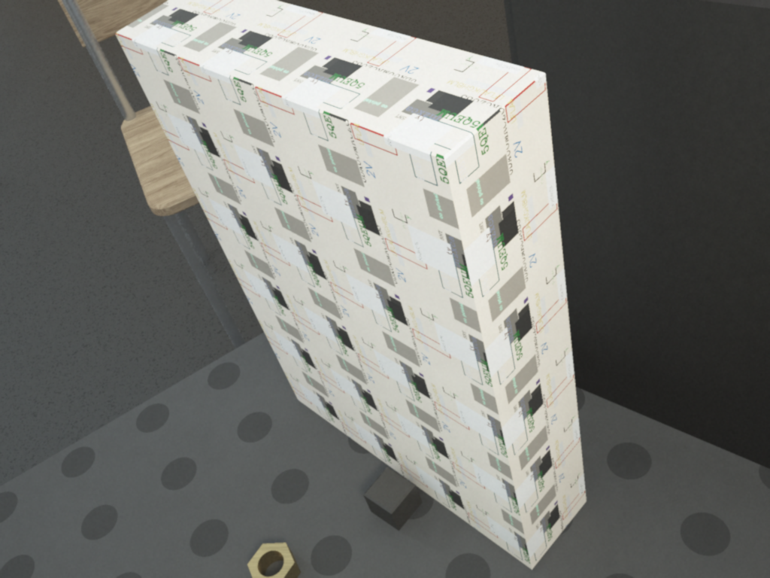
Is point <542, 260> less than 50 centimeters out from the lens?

yes

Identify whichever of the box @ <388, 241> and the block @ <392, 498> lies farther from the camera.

the block

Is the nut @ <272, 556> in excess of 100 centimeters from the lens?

no

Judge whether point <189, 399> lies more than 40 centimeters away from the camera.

yes

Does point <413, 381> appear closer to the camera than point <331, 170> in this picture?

no

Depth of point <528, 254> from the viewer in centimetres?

31.6 centimeters

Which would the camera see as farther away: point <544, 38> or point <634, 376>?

point <634, 376>

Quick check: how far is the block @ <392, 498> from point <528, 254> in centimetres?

22.2 centimeters

